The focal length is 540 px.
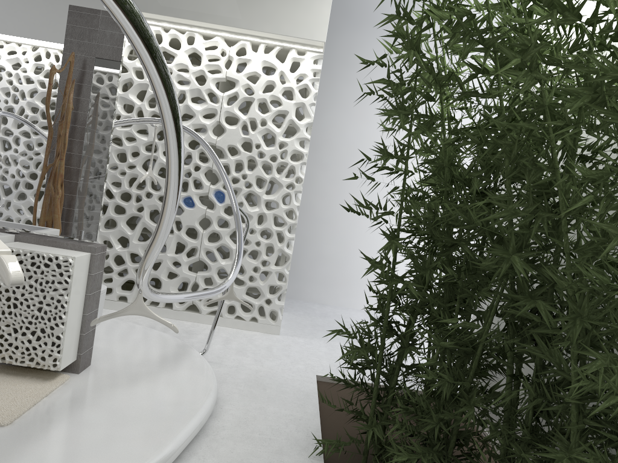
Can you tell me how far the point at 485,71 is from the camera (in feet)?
7.83

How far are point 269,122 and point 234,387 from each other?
292cm

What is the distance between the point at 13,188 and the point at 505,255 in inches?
123

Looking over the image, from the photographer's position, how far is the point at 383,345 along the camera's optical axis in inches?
126

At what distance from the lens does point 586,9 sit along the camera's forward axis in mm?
3521

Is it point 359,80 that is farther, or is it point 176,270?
point 359,80

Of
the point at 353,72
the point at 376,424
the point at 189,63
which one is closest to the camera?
the point at 376,424

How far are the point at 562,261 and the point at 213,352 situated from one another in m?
3.07

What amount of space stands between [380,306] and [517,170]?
157 cm

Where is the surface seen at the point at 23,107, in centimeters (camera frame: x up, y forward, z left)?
(82, 353, 189)

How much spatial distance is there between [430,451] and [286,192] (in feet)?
12.1

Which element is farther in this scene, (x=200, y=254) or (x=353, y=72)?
(x=353, y=72)

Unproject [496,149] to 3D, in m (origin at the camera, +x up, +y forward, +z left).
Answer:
(0.45, 2.92, -1.03)

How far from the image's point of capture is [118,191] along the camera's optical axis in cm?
581

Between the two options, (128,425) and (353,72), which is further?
(353,72)

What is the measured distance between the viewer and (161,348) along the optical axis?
4.32m

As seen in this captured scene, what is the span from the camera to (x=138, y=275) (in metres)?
2.53

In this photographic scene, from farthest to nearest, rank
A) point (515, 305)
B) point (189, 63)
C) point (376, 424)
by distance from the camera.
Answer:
point (189, 63) → point (376, 424) → point (515, 305)

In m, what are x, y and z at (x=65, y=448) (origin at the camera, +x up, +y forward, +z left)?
(-1.04, 2.58, 1.17)

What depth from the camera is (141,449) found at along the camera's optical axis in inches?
106

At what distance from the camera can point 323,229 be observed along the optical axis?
8138mm

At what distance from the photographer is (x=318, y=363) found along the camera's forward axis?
16.8 feet

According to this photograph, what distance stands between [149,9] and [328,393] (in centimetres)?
405
